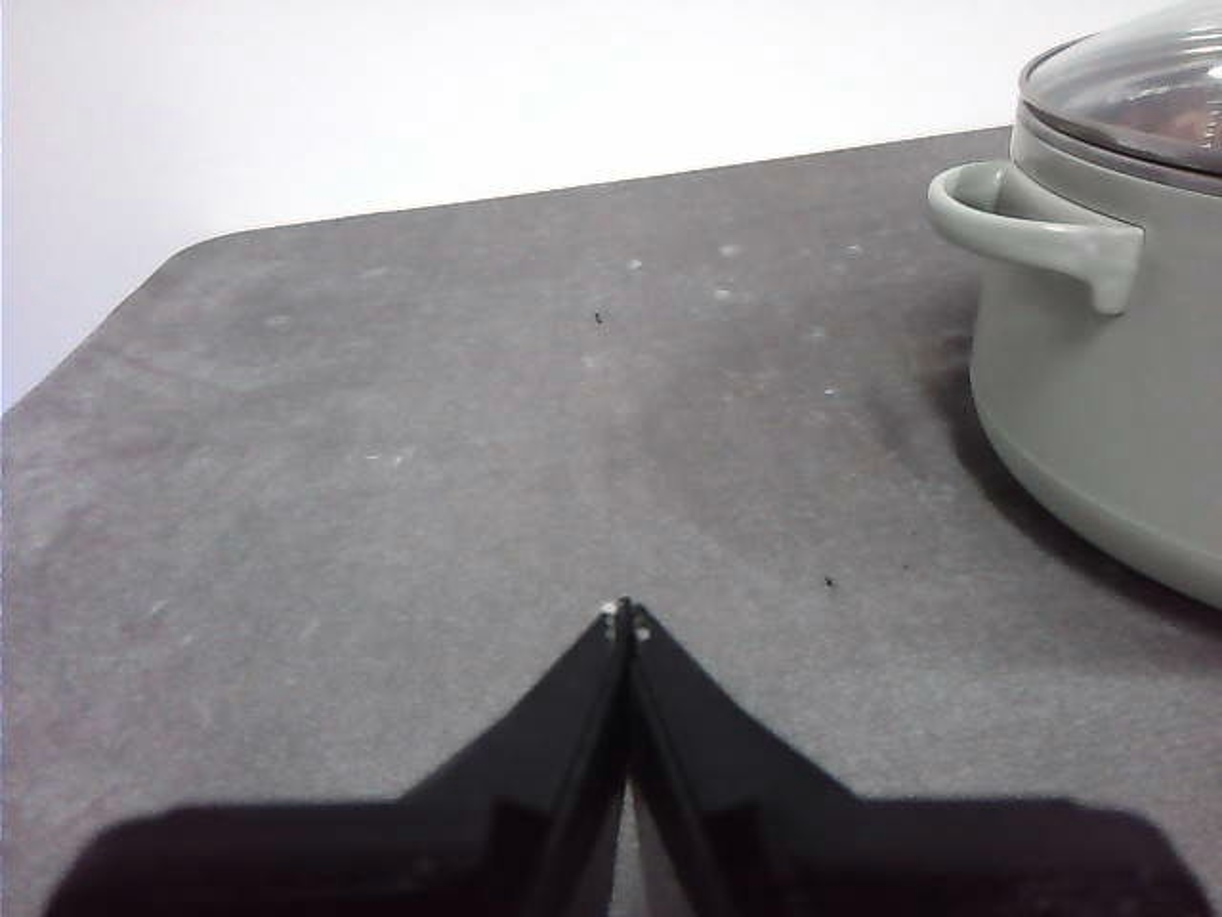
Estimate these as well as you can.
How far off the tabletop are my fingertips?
4.6 inches
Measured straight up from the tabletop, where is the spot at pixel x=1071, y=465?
1.7 inches
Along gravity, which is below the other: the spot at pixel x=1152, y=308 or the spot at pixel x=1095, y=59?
the spot at pixel x=1152, y=308
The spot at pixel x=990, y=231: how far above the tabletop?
4.7 inches
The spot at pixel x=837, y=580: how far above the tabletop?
0.0 inches
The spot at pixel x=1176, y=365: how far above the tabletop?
3.5 inches
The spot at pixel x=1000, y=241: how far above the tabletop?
4.6 inches
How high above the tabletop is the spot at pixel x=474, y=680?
0.0 inches
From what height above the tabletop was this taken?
8.3 inches
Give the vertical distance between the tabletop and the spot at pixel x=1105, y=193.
5.0 inches
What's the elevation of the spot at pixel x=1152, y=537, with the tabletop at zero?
1.4 inches
